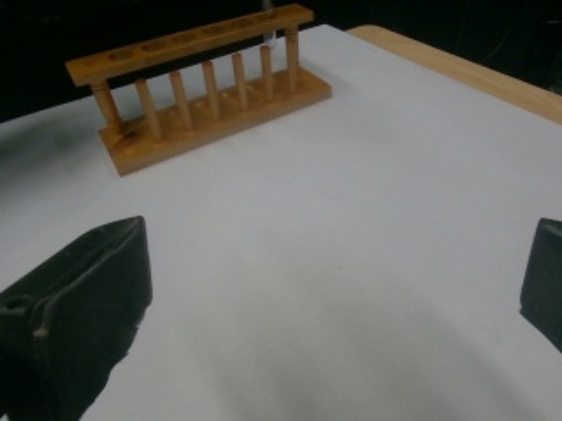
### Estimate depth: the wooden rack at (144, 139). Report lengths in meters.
0.364 meters

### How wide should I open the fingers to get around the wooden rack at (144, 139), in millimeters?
104 millimeters

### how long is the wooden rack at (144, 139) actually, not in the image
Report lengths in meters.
0.200 meters

